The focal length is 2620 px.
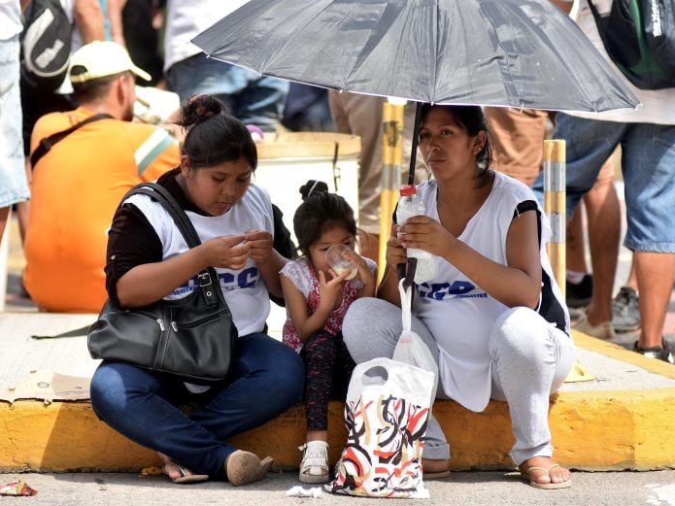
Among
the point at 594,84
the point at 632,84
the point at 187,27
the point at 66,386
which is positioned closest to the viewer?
the point at 594,84

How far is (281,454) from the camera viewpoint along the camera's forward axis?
28.1 ft

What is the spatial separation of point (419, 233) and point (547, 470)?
0.91 meters

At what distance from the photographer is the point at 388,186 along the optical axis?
10.8m

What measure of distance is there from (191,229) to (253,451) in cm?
79

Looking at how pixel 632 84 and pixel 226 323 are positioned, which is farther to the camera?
pixel 632 84

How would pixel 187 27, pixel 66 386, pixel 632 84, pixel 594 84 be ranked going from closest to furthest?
1. pixel 594 84
2. pixel 66 386
3. pixel 632 84
4. pixel 187 27

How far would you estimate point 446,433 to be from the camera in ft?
28.1

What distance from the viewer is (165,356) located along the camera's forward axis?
8.08 metres

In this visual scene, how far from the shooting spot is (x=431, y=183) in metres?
8.73

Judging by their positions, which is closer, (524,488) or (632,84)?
(524,488)

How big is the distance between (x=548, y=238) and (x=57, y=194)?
3.40 meters

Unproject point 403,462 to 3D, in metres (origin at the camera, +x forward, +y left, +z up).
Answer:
(7.81, -0.20, -0.63)

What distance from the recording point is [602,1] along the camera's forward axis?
1070 centimetres

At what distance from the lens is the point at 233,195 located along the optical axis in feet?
27.3

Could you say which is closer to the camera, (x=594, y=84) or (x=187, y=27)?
(x=594, y=84)

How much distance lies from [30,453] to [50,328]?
98.1 inches

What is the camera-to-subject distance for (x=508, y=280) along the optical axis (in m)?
7.93

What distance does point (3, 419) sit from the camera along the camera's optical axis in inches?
331

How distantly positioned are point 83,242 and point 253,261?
2589 mm

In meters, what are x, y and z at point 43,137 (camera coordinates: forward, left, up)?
(11.49, 1.29, 0.51)

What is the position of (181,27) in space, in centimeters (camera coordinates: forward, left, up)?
(1353, 81, 117)

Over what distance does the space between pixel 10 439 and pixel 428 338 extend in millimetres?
1386
